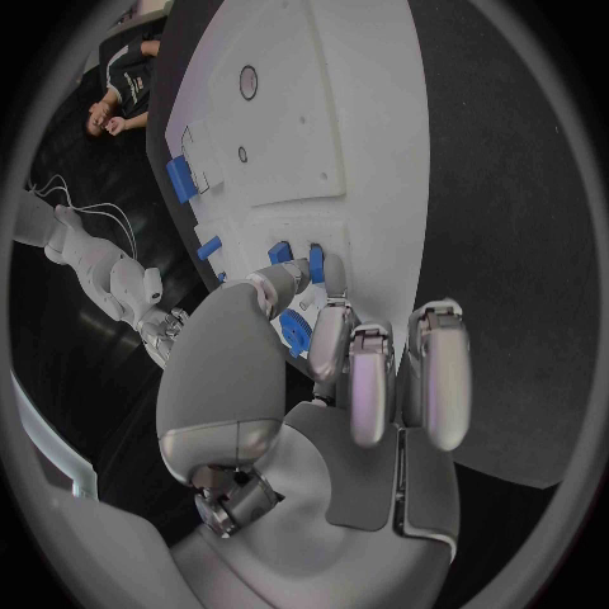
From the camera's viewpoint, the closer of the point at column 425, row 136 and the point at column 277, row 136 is the point at column 425, row 136.
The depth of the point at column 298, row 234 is 13.7 cm.
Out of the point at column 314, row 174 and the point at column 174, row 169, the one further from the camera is the point at column 174, row 169.
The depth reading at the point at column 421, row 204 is 7.7 cm.
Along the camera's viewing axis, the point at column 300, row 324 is 22.5 cm out.
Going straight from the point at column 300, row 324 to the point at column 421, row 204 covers 17.7 cm.
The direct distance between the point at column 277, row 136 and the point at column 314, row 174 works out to 3.6 cm.
